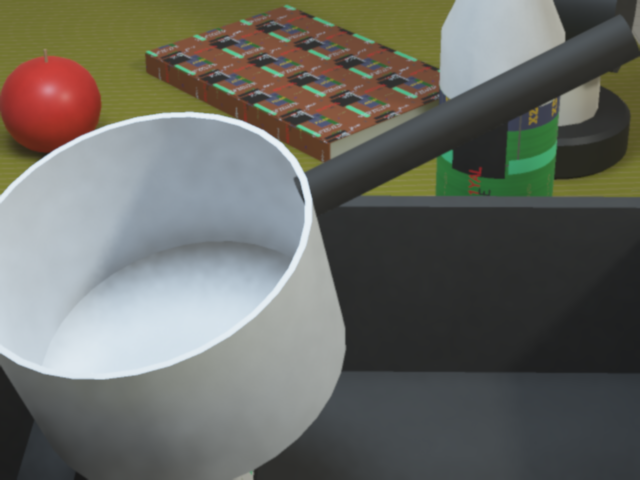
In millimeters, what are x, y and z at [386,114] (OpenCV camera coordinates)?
(53, -101, 1234)

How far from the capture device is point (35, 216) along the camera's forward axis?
0.788 m

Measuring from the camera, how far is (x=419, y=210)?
0.896 meters

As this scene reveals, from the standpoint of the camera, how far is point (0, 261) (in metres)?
0.768

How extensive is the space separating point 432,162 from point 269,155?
455mm

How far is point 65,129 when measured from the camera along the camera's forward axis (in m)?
1.186

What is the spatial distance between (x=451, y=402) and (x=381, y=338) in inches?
2.29

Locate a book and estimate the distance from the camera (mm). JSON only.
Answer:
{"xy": [300, 80], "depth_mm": 1292}

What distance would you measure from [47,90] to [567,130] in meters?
0.398

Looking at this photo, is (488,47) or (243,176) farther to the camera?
(488,47)

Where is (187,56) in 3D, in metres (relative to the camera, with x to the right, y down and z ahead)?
(-0.115, -0.160, 1.337)

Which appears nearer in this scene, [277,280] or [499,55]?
[277,280]

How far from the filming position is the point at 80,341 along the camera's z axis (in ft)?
2.671

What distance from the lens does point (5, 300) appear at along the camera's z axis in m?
0.772

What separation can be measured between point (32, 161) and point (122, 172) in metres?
0.423

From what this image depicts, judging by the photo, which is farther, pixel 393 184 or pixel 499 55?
pixel 393 184

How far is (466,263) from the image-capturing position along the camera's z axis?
914 millimetres

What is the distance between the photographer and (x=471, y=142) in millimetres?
952
